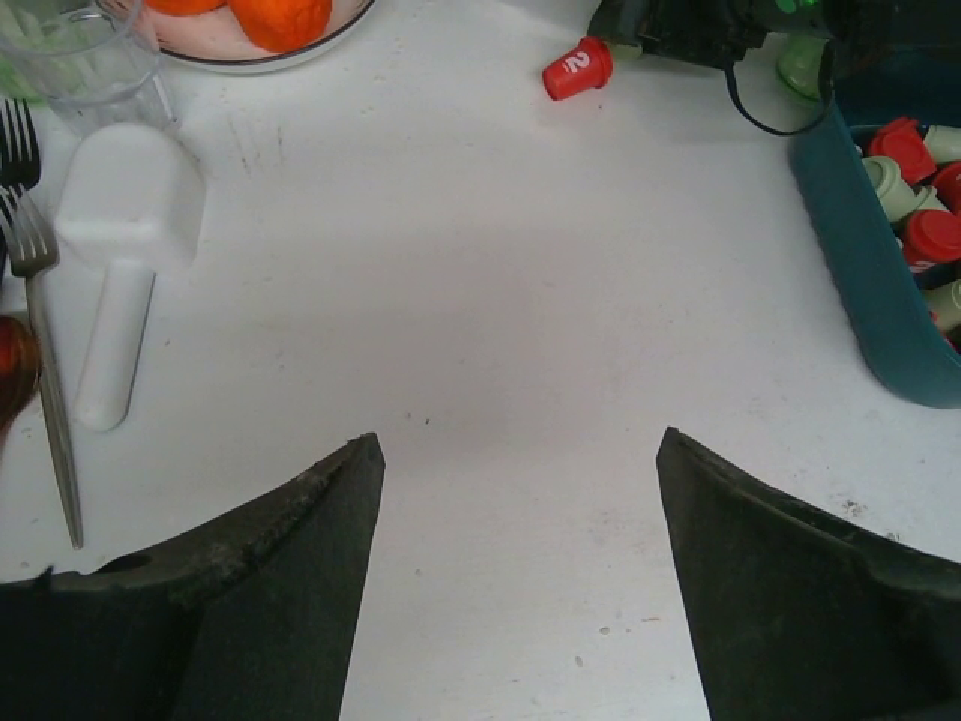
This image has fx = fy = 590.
[request] How much is the width of the red capsule?
[reply] About 29 millimeters, judging by the image.
[request] The length of the red capsule is what?
[reply] Somewhere around 53 millimeters.
[request] I'd like the distance from the camera to the table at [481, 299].
[reply] Roughly 371 millimeters from the viewpoint.
